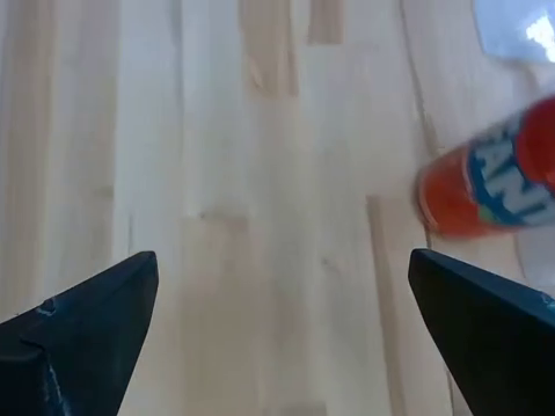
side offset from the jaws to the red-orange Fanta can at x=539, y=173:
12.5 centimetres right
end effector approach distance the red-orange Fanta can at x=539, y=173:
7.8 centimetres
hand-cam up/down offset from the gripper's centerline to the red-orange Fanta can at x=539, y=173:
0.8 centimetres up
